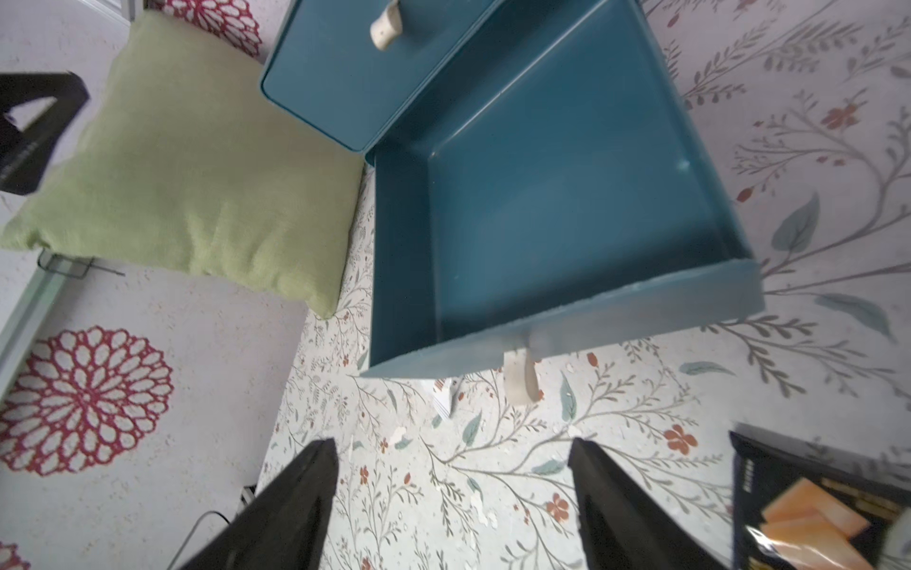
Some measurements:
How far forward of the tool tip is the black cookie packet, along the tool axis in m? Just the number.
0.014
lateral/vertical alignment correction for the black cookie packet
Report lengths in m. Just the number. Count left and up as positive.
-0.146, -0.050
